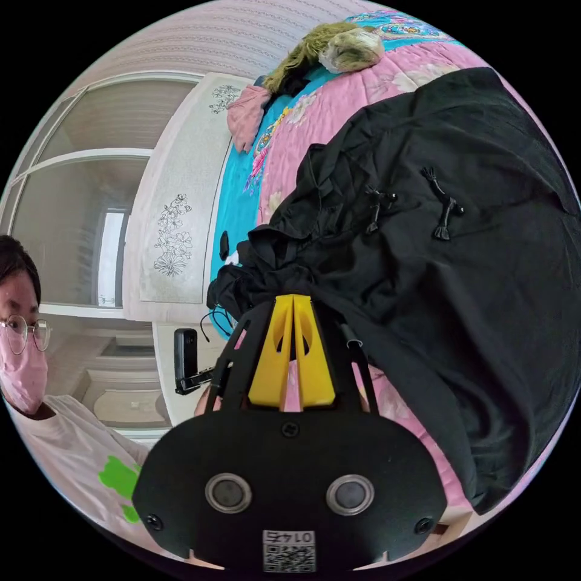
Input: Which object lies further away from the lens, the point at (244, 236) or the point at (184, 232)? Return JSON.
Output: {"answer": "point at (184, 232)"}
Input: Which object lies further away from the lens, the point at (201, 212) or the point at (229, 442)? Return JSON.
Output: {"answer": "point at (201, 212)"}
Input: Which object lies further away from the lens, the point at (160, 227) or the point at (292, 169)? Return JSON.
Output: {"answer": "point at (160, 227)"}
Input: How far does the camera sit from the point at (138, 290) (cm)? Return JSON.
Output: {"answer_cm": 73.7}
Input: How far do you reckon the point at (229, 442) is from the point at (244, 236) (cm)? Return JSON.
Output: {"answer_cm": 65.0}
